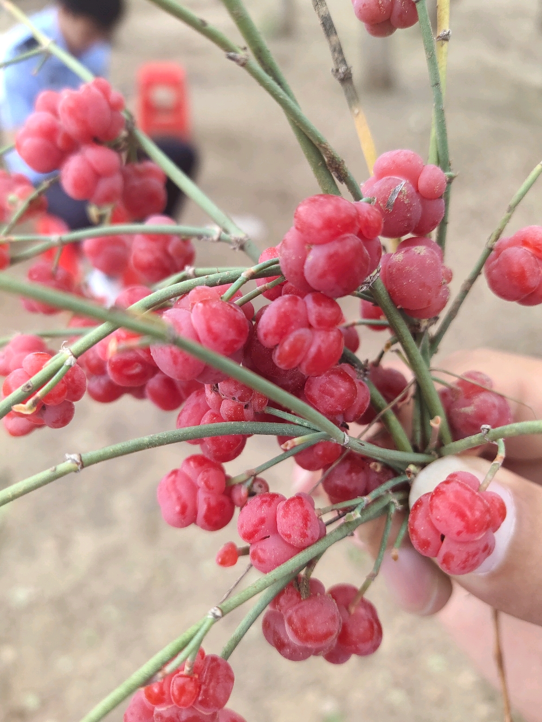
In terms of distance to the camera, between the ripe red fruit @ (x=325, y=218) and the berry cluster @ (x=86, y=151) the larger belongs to the berry cluster.
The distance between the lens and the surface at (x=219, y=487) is 12 cm.
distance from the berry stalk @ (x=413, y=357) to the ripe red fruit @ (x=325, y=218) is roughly 3 cm
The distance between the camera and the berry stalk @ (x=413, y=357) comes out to 12 cm.
